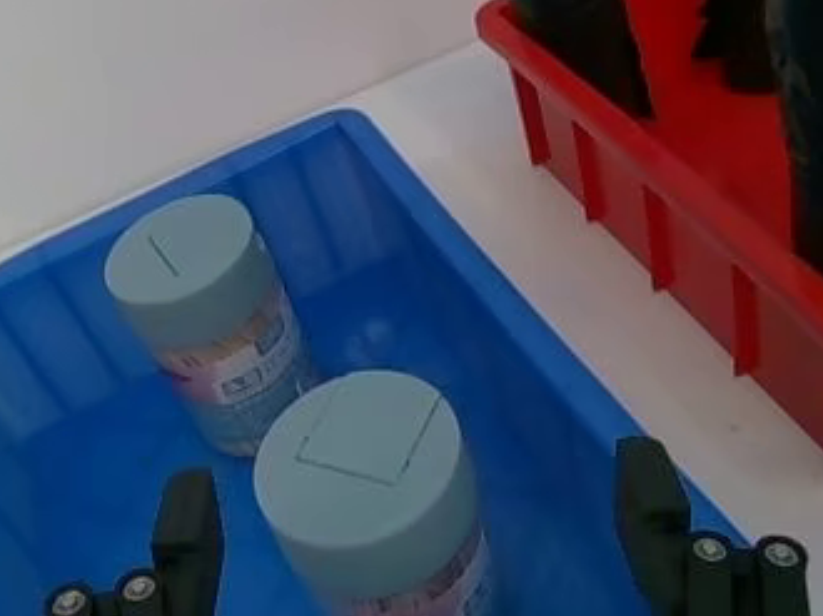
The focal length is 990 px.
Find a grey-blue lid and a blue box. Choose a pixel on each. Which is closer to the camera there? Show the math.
Grey-blue lid: pixel (362, 465), depth ≈ 21.9 cm
Blue box: pixel (48, 432), depth ≈ 36.4 cm
Comparison: 21.9 < 36.4
Closer: grey-blue lid
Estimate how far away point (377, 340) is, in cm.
36.0
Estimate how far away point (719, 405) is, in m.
0.306
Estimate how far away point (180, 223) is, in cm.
31.0
